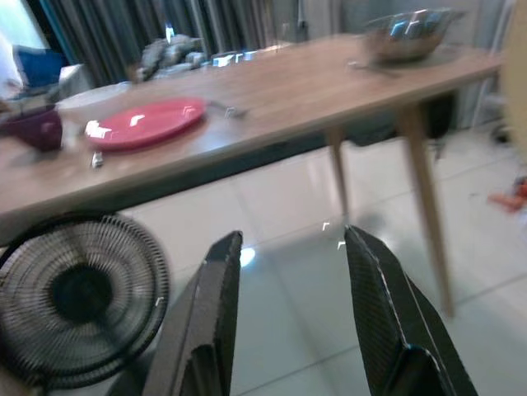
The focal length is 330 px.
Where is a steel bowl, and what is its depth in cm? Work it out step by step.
Location: (408, 36)
Opposite edges: (365, 44), (446, 30)
Span in pixels = √((446 − 365)² + (44 − 30)²) = 82 px
True span ≈ 16.1 cm
Distance from the camera = focal length × true span / span in pixels = 330 × 16.1 / 82 = 64.8 cm
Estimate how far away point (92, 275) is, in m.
0.624
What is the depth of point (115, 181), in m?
0.461
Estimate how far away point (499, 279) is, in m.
1.009
